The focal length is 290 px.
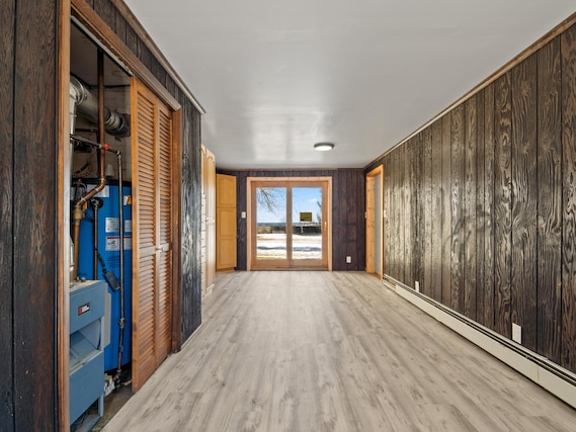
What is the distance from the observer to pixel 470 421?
166cm

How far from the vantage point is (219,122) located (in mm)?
3561

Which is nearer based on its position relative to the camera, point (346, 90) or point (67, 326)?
point (67, 326)

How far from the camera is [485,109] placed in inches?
101

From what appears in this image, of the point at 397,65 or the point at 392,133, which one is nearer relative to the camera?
the point at 397,65

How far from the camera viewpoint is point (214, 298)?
434 cm

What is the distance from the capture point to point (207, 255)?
15.0 feet

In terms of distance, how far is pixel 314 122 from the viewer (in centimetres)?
351

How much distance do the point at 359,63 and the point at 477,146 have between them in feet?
4.66

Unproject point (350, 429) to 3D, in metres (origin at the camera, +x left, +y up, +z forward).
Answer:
(-0.35, -1.19, 1.61)

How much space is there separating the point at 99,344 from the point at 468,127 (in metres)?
3.47

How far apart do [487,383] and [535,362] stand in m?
0.37

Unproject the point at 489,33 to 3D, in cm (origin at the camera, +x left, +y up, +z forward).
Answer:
(-130, 118, 185)

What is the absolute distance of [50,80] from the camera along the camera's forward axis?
3.80ft

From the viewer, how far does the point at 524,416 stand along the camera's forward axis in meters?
1.70

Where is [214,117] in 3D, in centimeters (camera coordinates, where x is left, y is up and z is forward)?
(86, 115, 339)

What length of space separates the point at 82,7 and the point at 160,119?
3.42 ft

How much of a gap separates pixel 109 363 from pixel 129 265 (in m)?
0.68

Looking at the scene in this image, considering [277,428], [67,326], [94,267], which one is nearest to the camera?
[67,326]

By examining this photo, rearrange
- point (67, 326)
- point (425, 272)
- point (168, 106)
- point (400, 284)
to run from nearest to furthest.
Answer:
point (67, 326), point (168, 106), point (425, 272), point (400, 284)

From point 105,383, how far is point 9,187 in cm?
154

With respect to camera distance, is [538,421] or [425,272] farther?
[425,272]

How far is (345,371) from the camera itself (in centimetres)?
223
